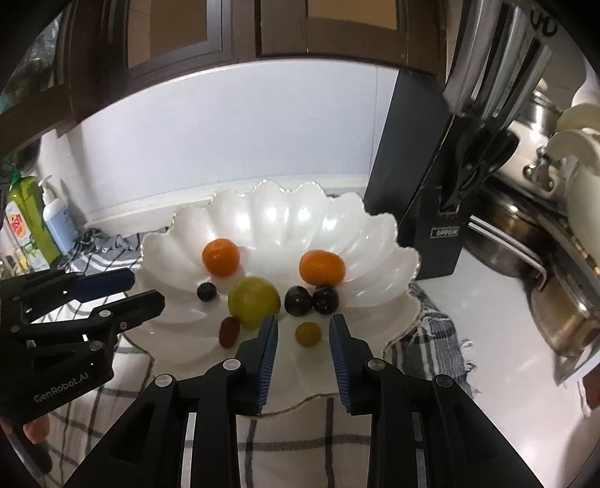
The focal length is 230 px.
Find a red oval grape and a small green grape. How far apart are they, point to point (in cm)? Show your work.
Red oval grape: pixel (229, 332), depth ≈ 18.4 cm
Small green grape: pixel (308, 334), depth ≈ 18.8 cm
Difference in the image plane ≈ 6.8 cm
Depth difference = 18.8 − 18.4 = 0.4 cm
Distance = √(difference in the image plane² + depth difference²) = √(6.8² + 0.4²) = 6.8 cm
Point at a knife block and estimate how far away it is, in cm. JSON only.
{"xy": [412, 210], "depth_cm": 21.3}
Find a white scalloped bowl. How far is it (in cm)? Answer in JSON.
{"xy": [378, 240], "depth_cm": 24.0}
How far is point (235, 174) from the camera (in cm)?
34.2
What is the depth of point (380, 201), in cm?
28.3
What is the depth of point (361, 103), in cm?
28.3
